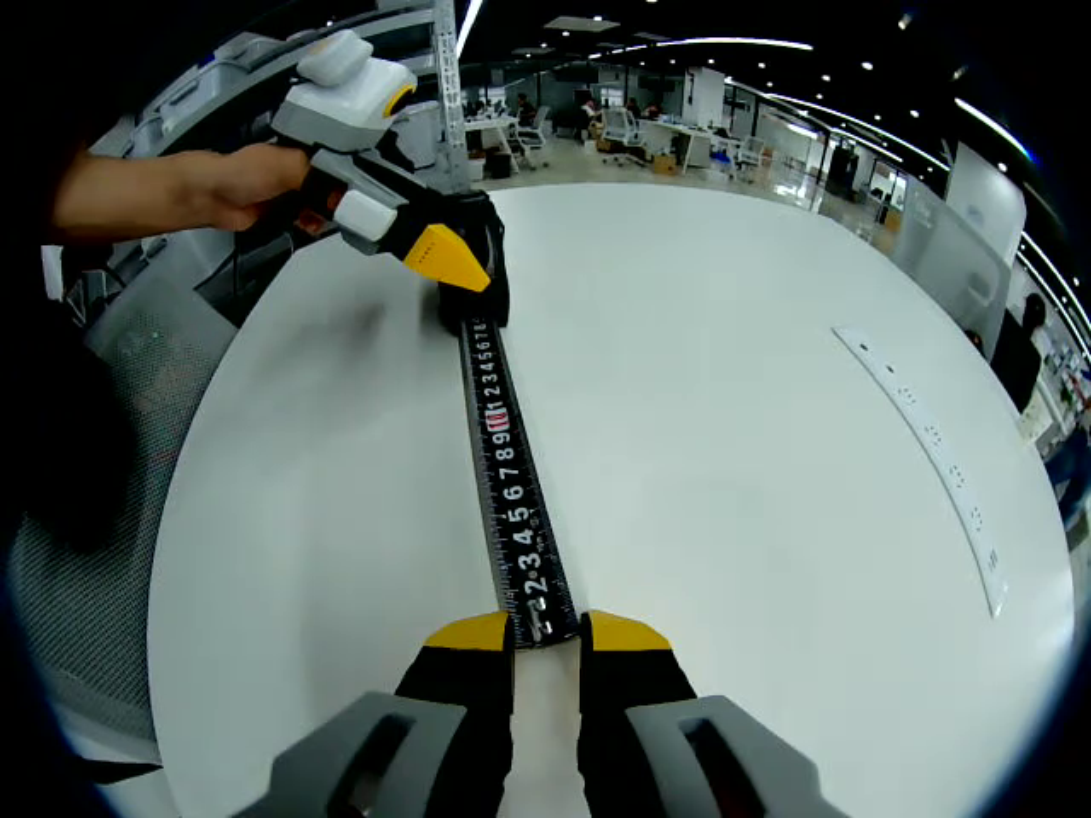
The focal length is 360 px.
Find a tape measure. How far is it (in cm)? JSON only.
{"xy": [532, 588], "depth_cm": 11.4}
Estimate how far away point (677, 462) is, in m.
0.167
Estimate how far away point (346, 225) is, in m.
0.151
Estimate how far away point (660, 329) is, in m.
0.228
